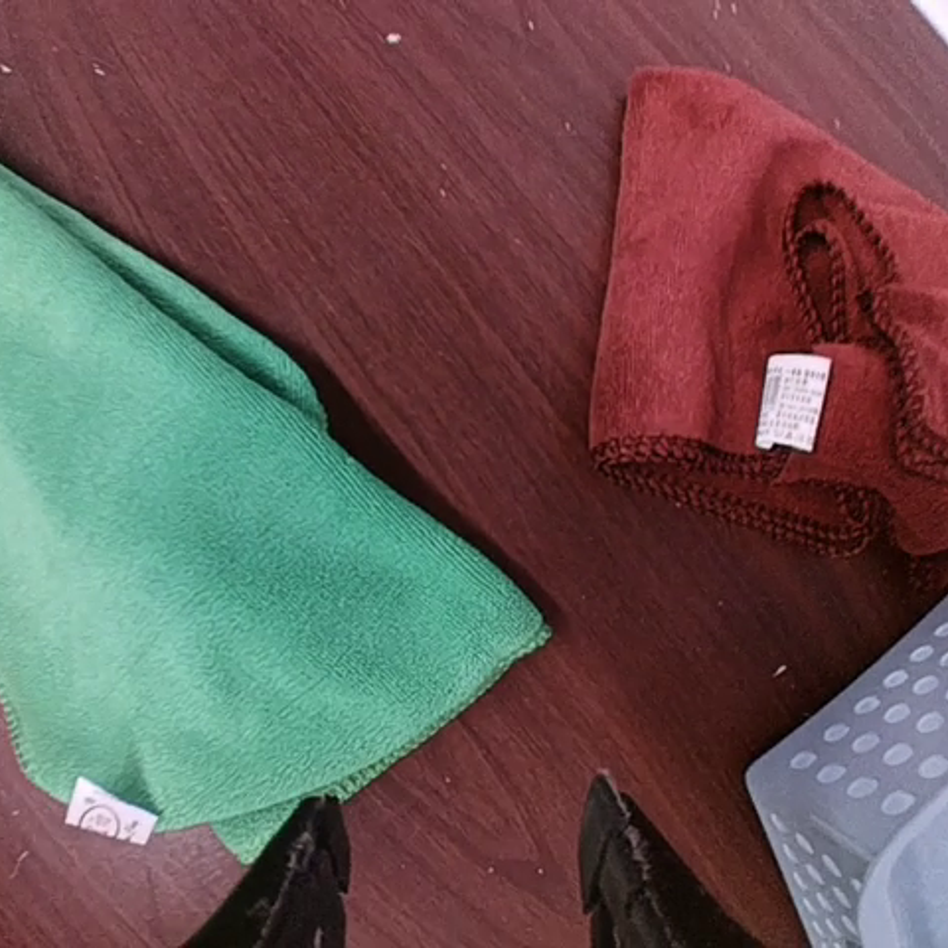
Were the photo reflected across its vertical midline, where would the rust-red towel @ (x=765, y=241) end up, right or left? Left
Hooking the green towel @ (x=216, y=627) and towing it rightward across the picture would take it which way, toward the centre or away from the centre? Toward the centre
